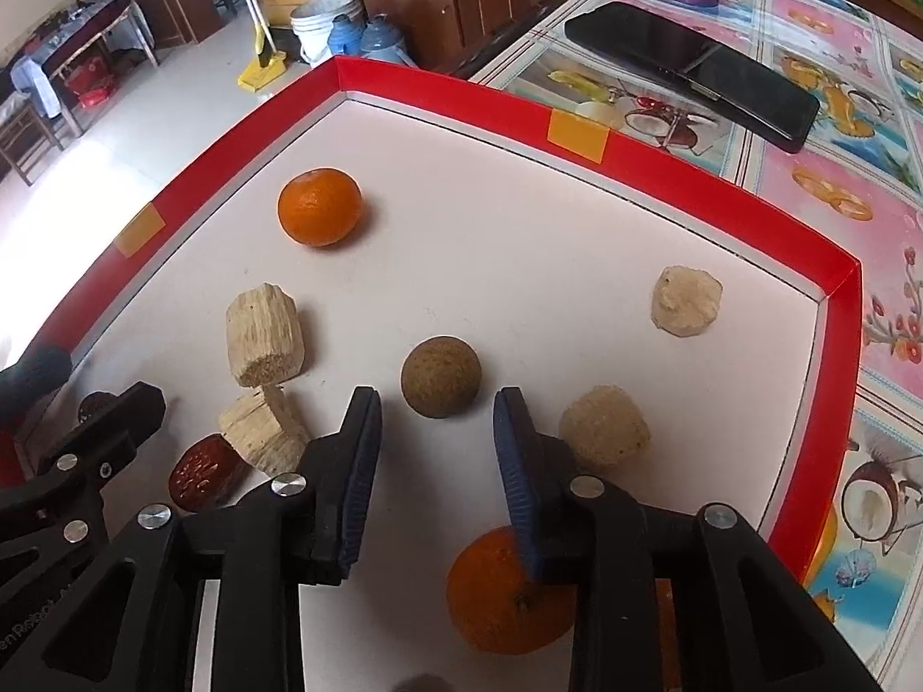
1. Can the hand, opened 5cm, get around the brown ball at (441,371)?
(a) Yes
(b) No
(a)
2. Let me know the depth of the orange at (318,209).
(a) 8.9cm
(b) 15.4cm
(b)
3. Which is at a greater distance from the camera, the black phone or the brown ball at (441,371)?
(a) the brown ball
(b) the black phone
(b)
